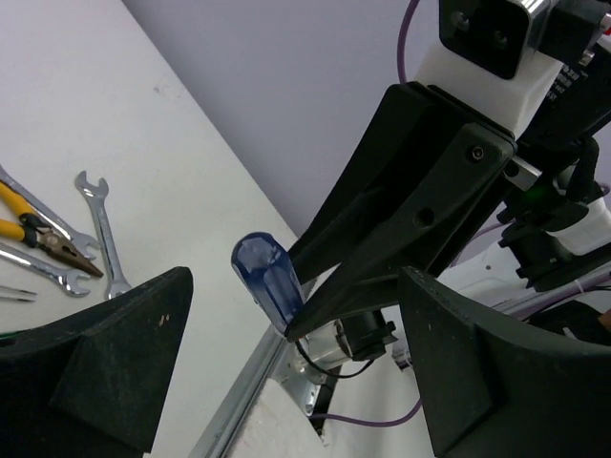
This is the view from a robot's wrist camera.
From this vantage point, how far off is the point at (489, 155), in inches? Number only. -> 5.7
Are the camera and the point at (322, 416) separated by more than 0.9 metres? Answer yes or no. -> no
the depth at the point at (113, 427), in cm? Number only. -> 9.1
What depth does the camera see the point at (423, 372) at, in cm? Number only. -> 11.7
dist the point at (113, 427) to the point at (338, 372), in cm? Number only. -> 60.5
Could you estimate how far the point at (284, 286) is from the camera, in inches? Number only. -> 5.9
